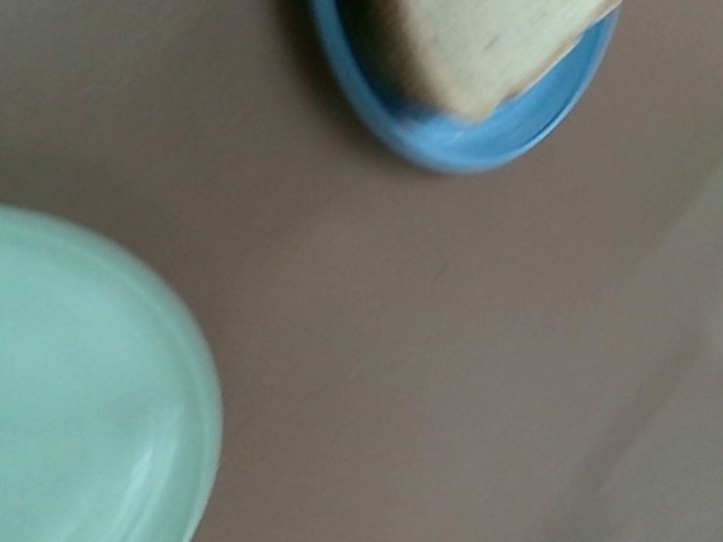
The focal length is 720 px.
camera depth of point (453, 429): 443 millimeters
point (323, 82) camera distance: 323 millimeters
estimated depth of point (710, 108): 542 millimeters
closest to lens, point (505, 367) or point (97, 338): point (97, 338)
point (710, 108) to point (587, 490) dist: 311 millimeters
estimated depth of point (587, 490): 573 millimeters
point (351, 431) depth from viewpoint: 388 millimeters
point (351, 431) / point (97, 338) distance: 159 millimeters
